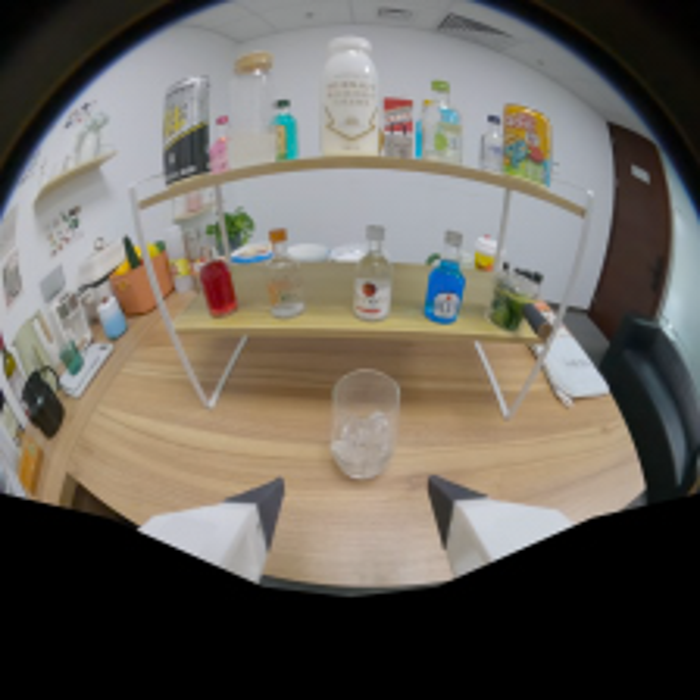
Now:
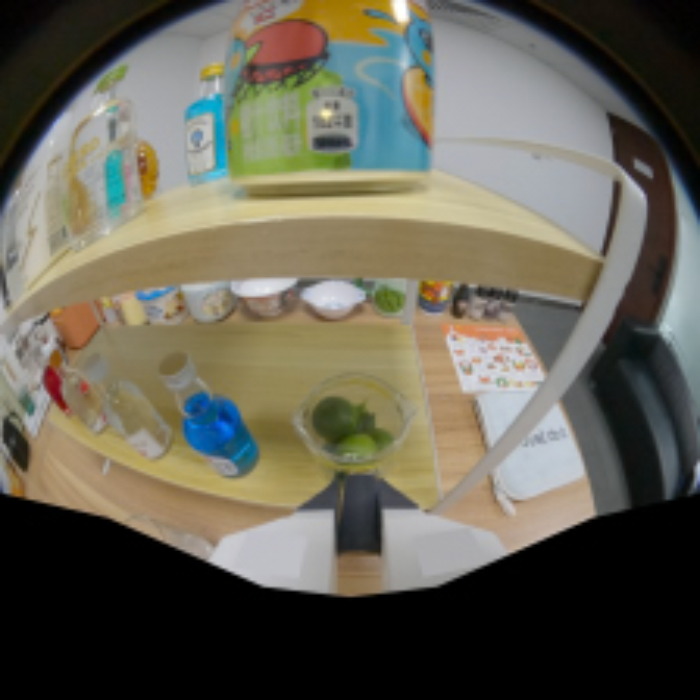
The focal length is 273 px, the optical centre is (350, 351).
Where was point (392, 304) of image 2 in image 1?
hidden
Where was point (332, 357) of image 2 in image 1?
hidden
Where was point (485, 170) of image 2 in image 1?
hidden
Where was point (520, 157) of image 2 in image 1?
hidden
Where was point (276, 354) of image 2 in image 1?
hidden
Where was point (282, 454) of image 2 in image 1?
[467, 314]
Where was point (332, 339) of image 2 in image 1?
hidden
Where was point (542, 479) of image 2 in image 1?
[583, 385]
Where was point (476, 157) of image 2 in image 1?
hidden
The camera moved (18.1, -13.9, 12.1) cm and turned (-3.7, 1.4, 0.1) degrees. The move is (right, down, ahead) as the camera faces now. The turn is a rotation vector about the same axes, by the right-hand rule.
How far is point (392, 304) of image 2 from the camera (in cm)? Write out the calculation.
In image 1: hidden, so can't triangulate
Depth ≈ 54.4 cm
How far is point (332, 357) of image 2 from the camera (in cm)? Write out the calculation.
In image 1: hidden, so can't triangulate
Depth ≈ 25.8 cm
